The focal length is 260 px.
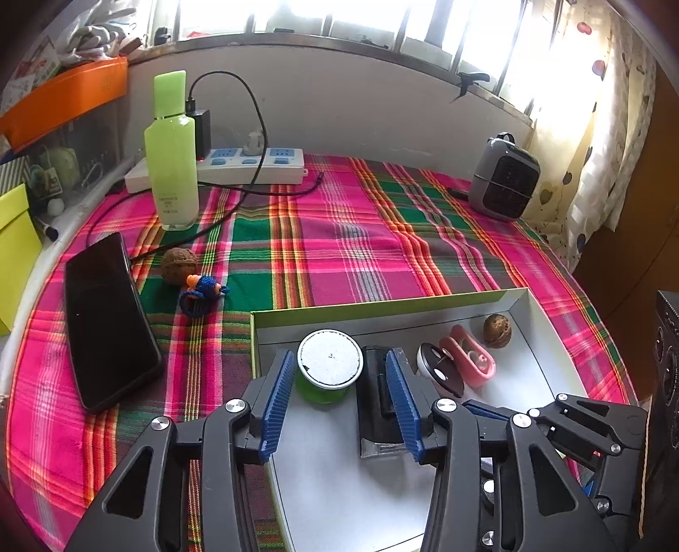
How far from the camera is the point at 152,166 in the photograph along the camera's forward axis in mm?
166

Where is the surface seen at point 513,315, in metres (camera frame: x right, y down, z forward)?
(0.175, 0.027, 0.220)

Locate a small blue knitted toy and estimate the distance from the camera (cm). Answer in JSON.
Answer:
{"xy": [203, 294], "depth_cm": 16.3}

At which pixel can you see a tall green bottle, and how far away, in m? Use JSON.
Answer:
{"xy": [171, 161], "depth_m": 0.172}

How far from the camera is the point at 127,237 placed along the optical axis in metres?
0.20

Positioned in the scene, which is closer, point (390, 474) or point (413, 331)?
point (390, 474)

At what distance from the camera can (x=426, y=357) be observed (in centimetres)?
14.9

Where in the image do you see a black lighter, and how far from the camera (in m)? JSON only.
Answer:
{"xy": [374, 398], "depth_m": 0.130}

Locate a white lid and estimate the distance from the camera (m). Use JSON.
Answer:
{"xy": [329, 358], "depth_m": 0.130}

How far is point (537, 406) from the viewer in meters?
0.16

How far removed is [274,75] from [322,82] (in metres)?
0.09

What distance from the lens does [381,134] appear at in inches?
18.20

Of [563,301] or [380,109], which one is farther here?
[380,109]

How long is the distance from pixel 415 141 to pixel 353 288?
1.456ft

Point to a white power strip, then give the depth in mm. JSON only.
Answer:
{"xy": [255, 163], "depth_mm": 289}

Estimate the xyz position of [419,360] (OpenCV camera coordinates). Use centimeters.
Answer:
(4.9, 4.4, 15.1)

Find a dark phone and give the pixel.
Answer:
[107, 319]

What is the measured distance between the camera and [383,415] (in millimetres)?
123

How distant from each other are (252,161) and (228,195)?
0.06m

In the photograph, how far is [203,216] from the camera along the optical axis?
244 mm

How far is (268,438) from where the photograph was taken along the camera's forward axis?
7.0cm

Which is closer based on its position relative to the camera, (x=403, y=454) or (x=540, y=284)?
(x=403, y=454)

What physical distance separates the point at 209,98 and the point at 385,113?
34.1cm
